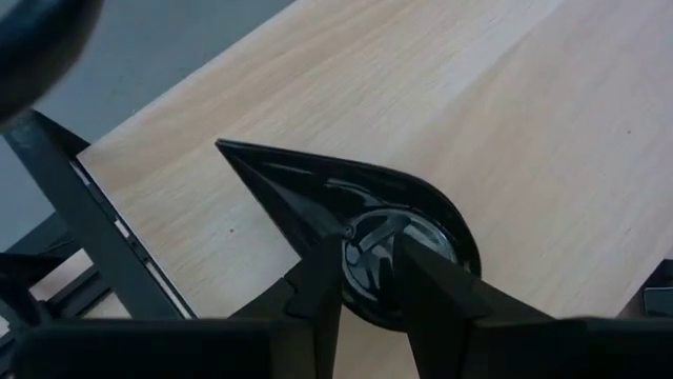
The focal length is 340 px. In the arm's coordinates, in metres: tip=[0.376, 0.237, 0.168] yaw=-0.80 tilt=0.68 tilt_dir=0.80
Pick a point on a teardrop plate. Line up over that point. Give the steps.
Teardrop plate: pixel (358, 227)
Going straight down, the gripper lands at: (370, 252)
Gap right in the image ≈ -0.004 m
Gap up in the image ≈ 0.008 m
Image right, in the arm's axes = (cos(yaw), sin(yaw)) = (cos(-0.80), sin(-0.80)) = (0.697, -0.717)
Image up, in the arm's axes = (-sin(yaw), cos(yaw)) = (0.717, 0.697)
Move = gap right · image right + gap up · image up = -0.004 · (0.697, -0.717) + 0.008 · (0.717, 0.697) = (0.003, 0.008) m
Target = tip + move = (0.376, 0.237) + (0.003, 0.008) = (0.379, 0.245) m
Distance to move = √(0.003² + 0.008²) = 0.009 m
Already lined up (within 0.02 m)? 0.009 < 0.02, so yes
